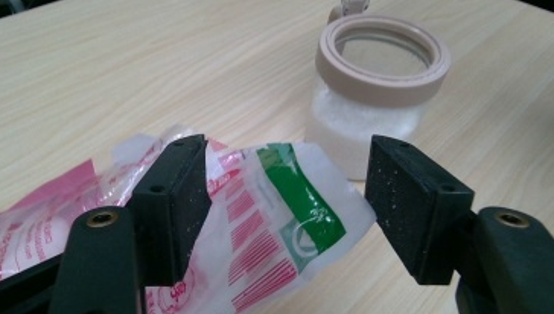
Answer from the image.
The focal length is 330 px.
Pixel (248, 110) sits 30.1 centimeters from the camera.
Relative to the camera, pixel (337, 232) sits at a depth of 9.4 centimeters.
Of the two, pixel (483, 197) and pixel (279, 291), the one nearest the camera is pixel (279, 291).
